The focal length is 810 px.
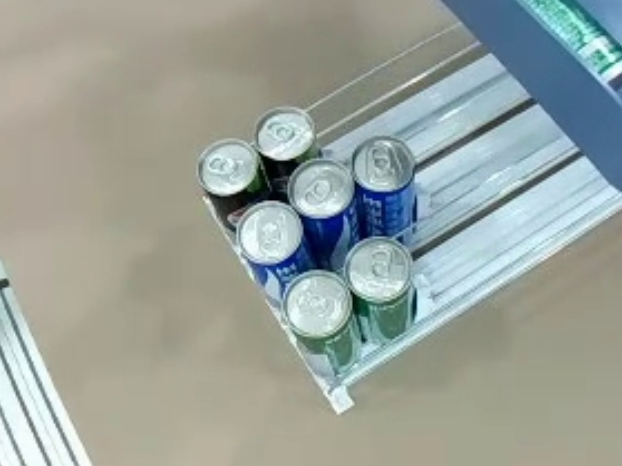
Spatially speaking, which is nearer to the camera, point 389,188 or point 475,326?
point 389,188

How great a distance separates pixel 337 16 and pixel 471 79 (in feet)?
0.549

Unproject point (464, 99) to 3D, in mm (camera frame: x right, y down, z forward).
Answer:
(155, -137, 800)

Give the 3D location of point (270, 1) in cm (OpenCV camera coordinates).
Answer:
(-4.9, -26.2, 88.4)

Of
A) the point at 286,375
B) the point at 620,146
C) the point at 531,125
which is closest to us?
the point at 620,146

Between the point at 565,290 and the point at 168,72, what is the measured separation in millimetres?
478

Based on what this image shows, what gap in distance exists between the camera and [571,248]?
72.6 cm

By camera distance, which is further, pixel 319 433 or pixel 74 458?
pixel 74 458

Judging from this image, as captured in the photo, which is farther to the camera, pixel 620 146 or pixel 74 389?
pixel 74 389

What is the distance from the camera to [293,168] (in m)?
0.675

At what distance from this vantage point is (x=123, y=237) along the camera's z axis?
0.793 meters

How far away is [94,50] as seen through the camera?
0.890m

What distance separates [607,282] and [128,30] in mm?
592

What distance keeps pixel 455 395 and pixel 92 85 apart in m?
0.517

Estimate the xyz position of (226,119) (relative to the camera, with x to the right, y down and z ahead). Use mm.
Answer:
(-89, -118, 829)

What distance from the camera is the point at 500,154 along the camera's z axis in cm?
77.0

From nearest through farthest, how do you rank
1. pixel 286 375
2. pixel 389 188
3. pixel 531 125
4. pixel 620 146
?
pixel 620 146 < pixel 389 188 < pixel 286 375 < pixel 531 125

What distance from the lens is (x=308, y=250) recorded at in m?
0.649

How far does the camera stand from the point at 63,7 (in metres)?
0.922

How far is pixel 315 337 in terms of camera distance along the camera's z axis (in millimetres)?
586

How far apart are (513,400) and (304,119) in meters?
0.304

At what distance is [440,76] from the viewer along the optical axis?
2.683 feet

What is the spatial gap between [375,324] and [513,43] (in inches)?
10.16
